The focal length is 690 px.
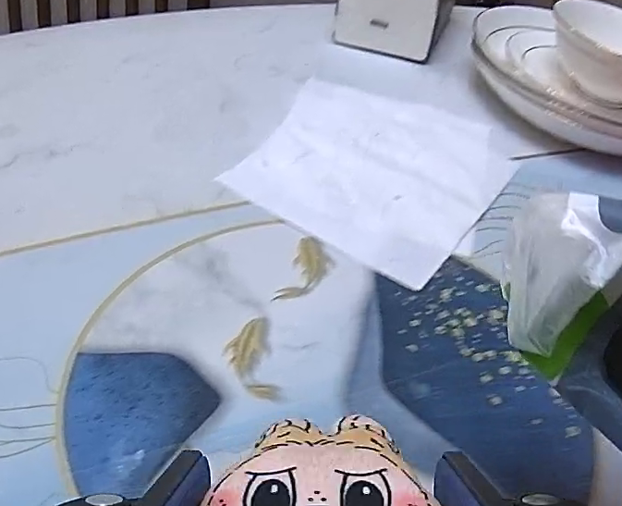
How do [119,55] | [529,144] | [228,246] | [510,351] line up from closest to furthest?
[510,351] < [228,246] < [529,144] < [119,55]

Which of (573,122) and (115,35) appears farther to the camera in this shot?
(115,35)

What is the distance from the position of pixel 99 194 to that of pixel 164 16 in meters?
0.28

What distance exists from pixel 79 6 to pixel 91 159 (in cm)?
88.4

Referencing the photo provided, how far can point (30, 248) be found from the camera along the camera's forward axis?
1.185ft

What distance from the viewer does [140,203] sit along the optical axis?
399mm

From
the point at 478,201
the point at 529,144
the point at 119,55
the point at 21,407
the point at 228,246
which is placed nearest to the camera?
the point at 21,407

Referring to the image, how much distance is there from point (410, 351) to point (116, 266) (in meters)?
0.16

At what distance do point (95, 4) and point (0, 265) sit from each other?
96.7 centimetres

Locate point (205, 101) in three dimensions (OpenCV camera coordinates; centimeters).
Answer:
(-7.7, -11.1, 49.6)

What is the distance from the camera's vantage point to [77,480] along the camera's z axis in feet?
0.85

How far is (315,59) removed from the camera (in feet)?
1.86

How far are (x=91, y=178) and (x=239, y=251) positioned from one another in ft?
0.37

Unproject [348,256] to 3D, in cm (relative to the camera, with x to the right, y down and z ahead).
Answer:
(2.1, 0.2, 38.1)

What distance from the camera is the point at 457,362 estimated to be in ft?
1.08

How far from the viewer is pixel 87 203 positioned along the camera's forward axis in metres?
0.39

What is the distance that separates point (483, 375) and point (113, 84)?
35.0cm

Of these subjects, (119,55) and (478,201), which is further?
(119,55)

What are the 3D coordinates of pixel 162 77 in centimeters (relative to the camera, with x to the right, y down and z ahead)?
(-11.5, -13.7, 52.0)

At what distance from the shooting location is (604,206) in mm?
148

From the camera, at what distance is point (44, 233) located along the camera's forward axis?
0.37m

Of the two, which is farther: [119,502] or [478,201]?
[478,201]

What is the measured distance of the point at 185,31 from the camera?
58.7cm
